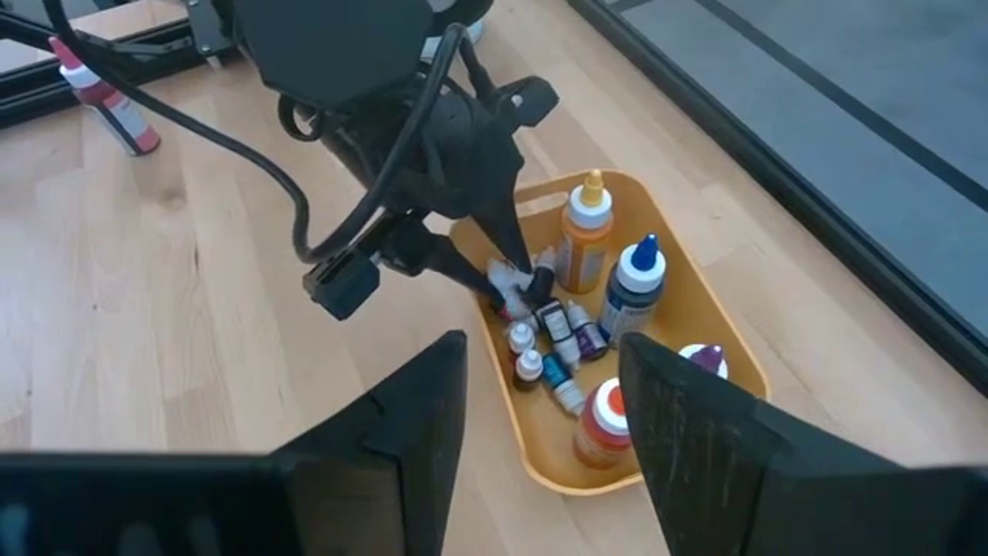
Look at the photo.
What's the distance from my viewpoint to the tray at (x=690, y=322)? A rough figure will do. 0.34m
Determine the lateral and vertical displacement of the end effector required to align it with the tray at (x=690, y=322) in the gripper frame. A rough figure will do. right 0.12m / down 0.09m
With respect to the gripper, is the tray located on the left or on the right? right
